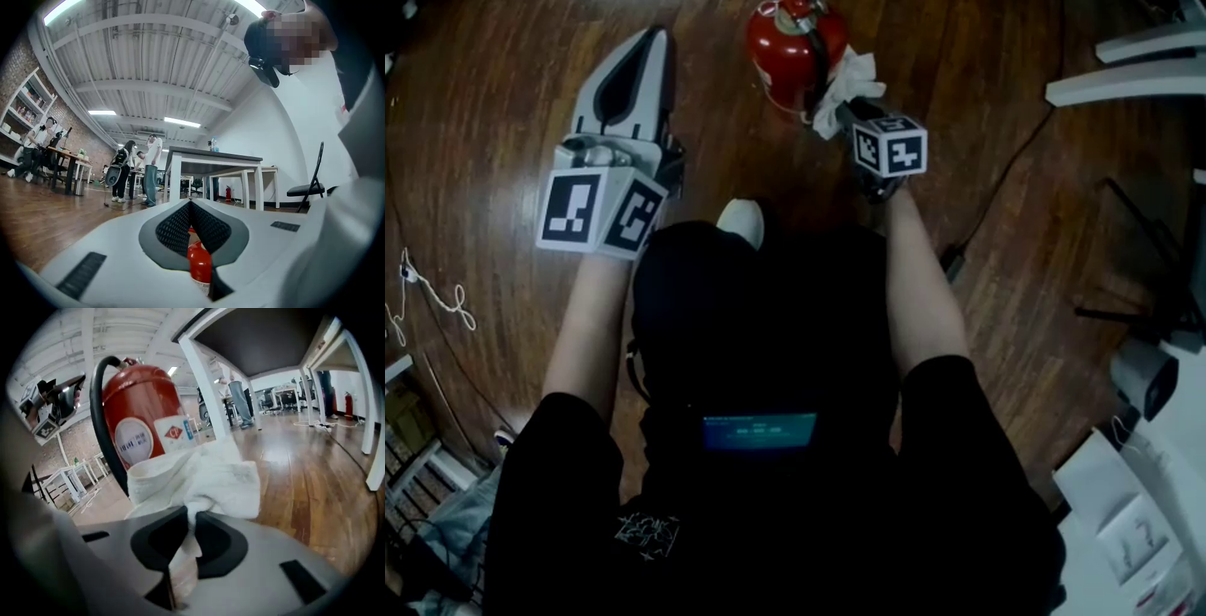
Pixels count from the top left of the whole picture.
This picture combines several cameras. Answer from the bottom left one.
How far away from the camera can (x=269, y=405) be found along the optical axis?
10.022ft

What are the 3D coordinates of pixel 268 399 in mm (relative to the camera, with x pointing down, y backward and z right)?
(-2794, -2940, 3406)

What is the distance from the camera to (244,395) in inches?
50.86

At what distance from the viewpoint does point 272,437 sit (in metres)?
0.70

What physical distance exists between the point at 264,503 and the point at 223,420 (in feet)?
1.15

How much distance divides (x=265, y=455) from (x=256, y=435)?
1.779 feet

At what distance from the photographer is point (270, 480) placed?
32.7cm

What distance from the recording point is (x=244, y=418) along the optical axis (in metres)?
1.45

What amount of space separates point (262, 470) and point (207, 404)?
0.42 m

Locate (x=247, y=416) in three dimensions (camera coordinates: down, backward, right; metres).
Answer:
(-0.789, -1.411, 0.991)

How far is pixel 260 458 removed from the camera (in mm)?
506

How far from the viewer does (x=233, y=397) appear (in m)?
1.38

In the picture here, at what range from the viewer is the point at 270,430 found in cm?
90.8
